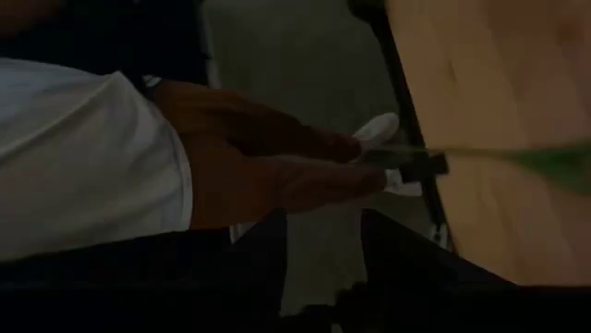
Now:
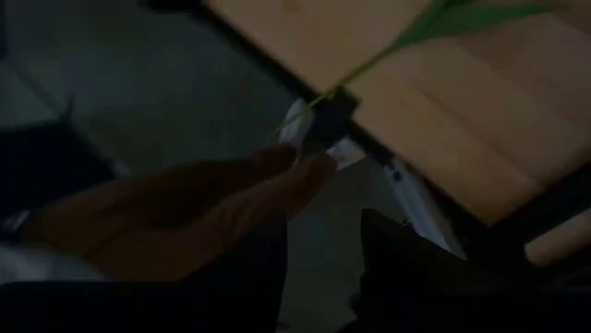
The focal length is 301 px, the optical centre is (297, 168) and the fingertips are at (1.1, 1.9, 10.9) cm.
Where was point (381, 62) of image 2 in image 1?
[486, 159]
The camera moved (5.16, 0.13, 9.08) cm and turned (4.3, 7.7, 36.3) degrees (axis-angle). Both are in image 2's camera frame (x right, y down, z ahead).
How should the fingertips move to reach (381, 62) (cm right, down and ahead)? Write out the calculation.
Same point in image 1: (486, 159)
Lens distortion: small
Corrected for the turn = (486, 159) rotated by (-4.3, -7.7, -36.3) degrees = (403, 90)
Shift in y = 90 − 62 = 28 px
Pixels from centre = 90 − 168 = -78 px
Depth = (focal length × move down − pixels from centre × move ahead) / shift = (301 × 0.13 − (-78) × 9.08) / 28 = (39.13 − (-708.24)) / 28 = 747.37 / 28 = 26.7 cm
Right of the camera = (x − centre x) × depth / focal length = (381 − 297) × 26.7 / 301 = 7.5 cm
Down from the camera = (y − centre y) × depth / focal length = (62 − 168) × 26.7 / 301 = -9.4 cm
From the fingertips = (right, down, depth) − fingertips = (7.5, -9.4, 26.7) − (1.1, 1.9, 10.9) = (6.4, -11.3, 15.8) cm
Between the fingers? no
